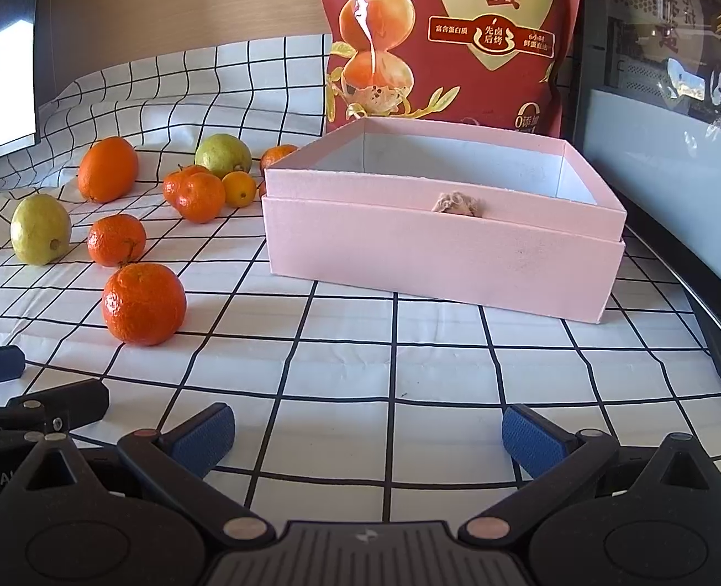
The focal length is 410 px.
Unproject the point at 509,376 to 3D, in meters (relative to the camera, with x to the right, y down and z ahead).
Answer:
(0.068, 0.038, 0.176)

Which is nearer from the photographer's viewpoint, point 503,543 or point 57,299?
point 503,543

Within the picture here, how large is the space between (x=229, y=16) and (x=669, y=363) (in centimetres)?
57.5

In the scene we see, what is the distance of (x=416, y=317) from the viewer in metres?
0.215

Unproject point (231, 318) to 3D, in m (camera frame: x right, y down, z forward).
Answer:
(-0.071, 0.013, 0.217)

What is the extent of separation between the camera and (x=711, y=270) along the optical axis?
17.5 cm

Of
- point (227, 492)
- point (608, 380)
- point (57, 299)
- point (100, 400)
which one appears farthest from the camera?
point (57, 299)

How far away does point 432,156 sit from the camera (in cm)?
37.4

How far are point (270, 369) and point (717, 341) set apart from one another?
0.792 feet

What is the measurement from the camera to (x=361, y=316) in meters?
0.217

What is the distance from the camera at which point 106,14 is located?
16.32 inches

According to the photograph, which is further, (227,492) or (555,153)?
(555,153)

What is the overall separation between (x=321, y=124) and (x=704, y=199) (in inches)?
16.35

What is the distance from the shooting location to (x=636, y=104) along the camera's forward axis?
0.256 m

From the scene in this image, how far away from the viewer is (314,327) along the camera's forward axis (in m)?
0.210

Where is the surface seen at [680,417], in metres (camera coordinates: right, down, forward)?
(0.151, 0.057, 0.145)

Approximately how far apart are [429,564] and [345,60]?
1.450ft

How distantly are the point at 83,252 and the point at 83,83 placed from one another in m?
0.364

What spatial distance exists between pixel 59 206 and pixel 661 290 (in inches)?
18.94

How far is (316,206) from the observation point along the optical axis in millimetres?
219

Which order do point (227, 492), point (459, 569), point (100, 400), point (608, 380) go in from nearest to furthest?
1. point (459, 569)
2. point (227, 492)
3. point (100, 400)
4. point (608, 380)

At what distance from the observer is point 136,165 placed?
1.366 feet

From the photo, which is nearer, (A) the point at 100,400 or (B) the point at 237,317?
(A) the point at 100,400
